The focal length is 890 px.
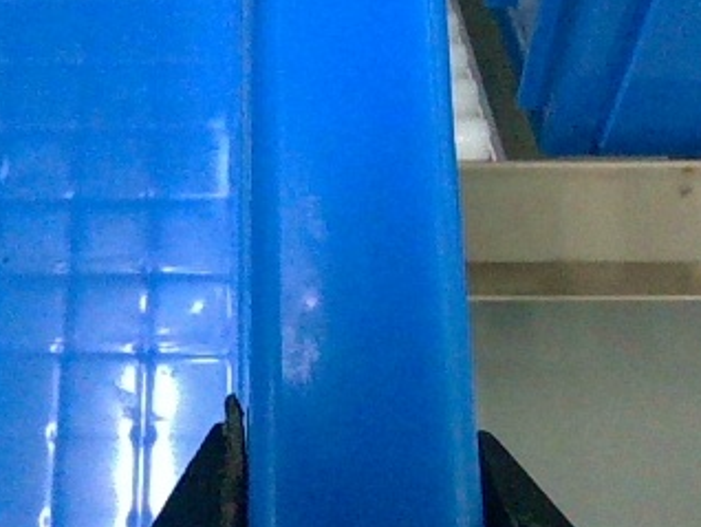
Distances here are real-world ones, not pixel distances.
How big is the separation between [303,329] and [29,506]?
16.4 centimetres

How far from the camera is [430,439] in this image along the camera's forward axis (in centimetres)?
7.2

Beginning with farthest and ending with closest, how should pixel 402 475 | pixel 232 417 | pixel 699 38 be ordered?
pixel 699 38 → pixel 232 417 → pixel 402 475

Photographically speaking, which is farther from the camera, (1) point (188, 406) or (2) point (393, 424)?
(1) point (188, 406)

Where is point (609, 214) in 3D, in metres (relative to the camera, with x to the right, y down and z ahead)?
(0.124, -0.024, 0.446)

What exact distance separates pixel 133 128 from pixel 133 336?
6.1 centimetres

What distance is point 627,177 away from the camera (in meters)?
0.44

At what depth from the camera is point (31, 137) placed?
9.45 inches

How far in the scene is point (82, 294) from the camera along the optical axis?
0.749 ft

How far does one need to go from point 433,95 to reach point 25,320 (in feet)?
0.57

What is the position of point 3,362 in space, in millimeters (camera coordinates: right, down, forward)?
(-89, 26, 219)

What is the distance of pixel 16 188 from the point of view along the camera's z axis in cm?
23.5

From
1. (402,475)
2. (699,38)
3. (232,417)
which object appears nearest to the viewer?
(402,475)

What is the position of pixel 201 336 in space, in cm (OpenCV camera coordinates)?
(-4.0, 1.9, 23.4)

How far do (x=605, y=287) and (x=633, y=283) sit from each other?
16mm

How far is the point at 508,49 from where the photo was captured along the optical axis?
49.0cm

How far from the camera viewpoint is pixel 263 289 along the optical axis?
7.3 cm

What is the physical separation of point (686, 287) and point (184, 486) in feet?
1.44

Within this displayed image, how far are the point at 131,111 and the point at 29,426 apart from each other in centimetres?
9.3

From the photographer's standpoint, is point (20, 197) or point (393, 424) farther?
point (20, 197)

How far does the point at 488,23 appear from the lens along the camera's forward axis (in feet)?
1.74

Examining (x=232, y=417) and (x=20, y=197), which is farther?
(x=20, y=197)

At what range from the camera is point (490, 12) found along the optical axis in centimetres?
51.4
